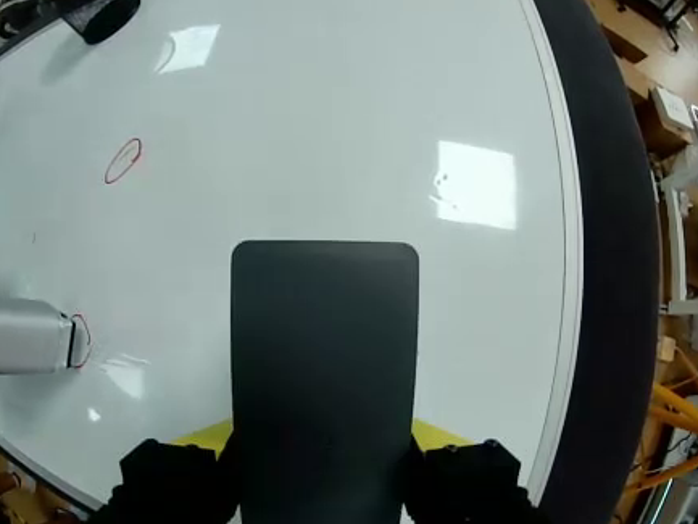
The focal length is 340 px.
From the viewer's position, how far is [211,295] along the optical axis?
0.662ft

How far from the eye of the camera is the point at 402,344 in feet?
0.292

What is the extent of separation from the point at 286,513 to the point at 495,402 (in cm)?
15.8

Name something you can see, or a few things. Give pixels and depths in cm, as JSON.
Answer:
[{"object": "black eraser", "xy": [324, 410], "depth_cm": 8.4}]

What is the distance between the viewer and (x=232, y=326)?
0.085m

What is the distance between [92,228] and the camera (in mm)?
212

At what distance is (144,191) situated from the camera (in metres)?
0.214

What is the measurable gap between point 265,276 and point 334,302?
0.019 meters

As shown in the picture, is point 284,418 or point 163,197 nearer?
point 284,418

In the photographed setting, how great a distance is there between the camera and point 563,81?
221 millimetres

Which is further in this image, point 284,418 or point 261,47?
point 261,47

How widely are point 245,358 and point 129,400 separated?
0.186m

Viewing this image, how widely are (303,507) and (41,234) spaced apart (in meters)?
0.316

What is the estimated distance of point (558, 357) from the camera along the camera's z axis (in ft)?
0.625

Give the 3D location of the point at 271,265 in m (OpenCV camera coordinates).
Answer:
(-0.020, 0.001, 0.088)

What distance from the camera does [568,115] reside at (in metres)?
0.216

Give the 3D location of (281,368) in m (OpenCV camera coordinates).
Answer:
(-0.017, 0.028, 0.084)

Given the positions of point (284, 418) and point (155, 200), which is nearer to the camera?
point (284, 418)
